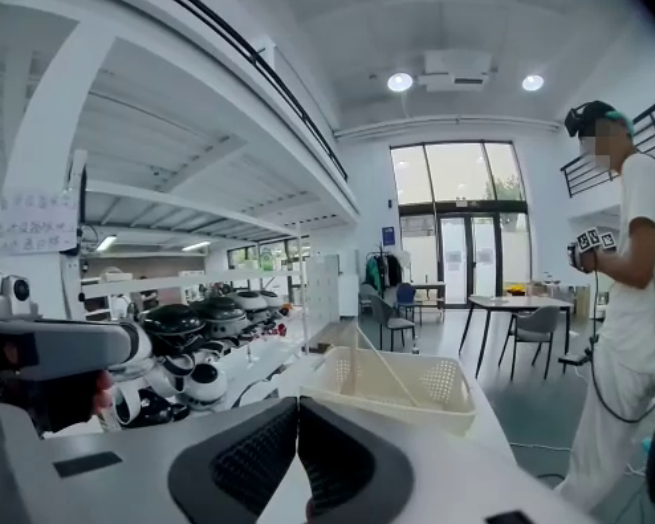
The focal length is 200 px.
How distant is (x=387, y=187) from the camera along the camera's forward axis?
5213 millimetres

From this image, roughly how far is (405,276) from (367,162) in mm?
3178

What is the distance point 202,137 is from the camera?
1769mm

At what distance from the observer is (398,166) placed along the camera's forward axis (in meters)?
5.301

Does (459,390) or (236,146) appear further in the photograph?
(236,146)

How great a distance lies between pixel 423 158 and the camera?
16.844 ft

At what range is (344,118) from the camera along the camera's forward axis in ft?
17.301

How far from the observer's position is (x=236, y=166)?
2.425 metres

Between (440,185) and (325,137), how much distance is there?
123.08 inches

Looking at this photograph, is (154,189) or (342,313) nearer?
(154,189)

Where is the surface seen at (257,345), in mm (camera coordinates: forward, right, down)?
(1995, -764, 915)

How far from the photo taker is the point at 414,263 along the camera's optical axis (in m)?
5.165

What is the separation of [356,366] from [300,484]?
0.374 meters

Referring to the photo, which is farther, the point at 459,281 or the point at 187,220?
the point at 459,281

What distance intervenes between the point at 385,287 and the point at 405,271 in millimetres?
708

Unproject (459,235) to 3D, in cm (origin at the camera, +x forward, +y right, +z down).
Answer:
(490.6, 341.9, -77.6)

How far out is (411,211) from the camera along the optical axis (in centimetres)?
522.1

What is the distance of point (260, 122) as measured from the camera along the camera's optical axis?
1.490 metres

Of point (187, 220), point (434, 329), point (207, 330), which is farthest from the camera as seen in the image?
point (434, 329)

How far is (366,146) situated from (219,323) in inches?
230.66

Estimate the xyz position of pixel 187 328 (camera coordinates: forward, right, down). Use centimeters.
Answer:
(86.9, -74.1, 33.2)

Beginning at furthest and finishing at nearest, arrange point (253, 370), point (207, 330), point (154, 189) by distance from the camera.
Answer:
point (154, 189) → point (253, 370) → point (207, 330)

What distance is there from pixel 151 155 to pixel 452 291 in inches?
252.72
